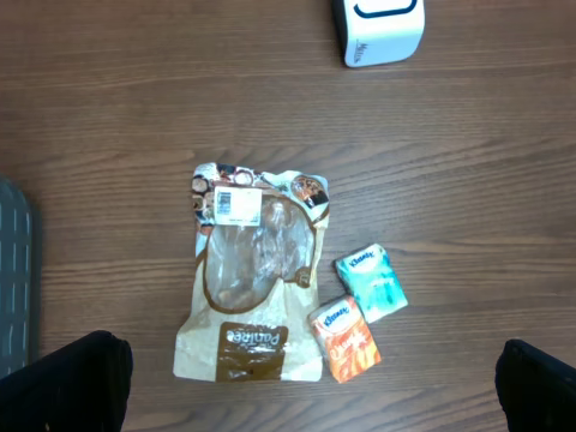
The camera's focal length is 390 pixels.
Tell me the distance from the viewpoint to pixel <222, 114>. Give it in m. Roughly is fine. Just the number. 0.46
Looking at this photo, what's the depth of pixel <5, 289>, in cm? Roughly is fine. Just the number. 35
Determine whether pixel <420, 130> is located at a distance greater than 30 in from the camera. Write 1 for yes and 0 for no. 0
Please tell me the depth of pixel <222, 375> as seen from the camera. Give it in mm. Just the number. 406
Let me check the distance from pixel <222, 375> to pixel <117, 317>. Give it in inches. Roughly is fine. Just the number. 5
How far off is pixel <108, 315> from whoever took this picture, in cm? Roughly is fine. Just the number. 43
